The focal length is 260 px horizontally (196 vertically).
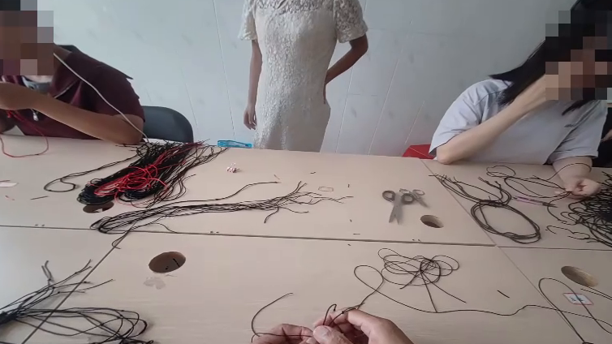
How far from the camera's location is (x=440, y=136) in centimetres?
85.0

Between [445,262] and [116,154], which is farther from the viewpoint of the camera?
[116,154]

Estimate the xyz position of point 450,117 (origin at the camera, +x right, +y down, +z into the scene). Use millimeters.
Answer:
(450, -213, 856)

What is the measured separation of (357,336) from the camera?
0.250 m

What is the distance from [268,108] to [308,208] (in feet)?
2.690

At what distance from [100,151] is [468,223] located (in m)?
1.025

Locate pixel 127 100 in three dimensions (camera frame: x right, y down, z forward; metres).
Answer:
(-0.543, -0.275, 0.882)

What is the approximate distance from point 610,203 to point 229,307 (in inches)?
38.89

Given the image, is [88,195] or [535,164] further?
[535,164]

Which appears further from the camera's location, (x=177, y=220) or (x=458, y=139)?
(x=458, y=139)

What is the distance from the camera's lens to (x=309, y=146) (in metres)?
1.381

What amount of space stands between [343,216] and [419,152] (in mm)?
1307

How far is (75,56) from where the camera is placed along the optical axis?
0.835 metres

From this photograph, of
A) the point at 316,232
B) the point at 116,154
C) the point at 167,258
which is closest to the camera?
the point at 167,258

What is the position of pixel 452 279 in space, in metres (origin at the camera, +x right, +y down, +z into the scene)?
(0.243, 0.234, 0.377)

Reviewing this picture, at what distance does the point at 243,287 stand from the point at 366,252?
0.737ft

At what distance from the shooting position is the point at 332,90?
6.369 feet

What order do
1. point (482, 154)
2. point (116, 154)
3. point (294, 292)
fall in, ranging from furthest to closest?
point (482, 154)
point (116, 154)
point (294, 292)

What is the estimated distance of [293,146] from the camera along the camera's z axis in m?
1.350

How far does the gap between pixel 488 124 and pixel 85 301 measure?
3.370 feet

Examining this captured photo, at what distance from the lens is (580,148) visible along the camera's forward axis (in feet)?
2.726

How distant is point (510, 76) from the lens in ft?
2.741

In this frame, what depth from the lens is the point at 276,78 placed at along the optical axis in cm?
113.5
